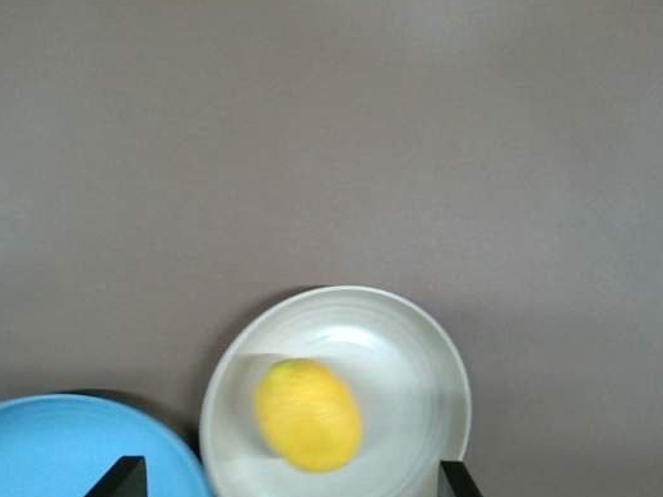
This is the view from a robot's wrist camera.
In the real world, how wide is the lemon seen at (309, 414)? -> Close to 0.062 meters.
Ranking the lemon seen at (309, 414) and the beige plate seen at (416, 367) by distance from the camera, which comes out farther? -> Looks like the beige plate.
What's the length of the vector from the lemon seen at (309, 414) to the beige plate seen at (416, 367)? -> Just about 0.105 meters.
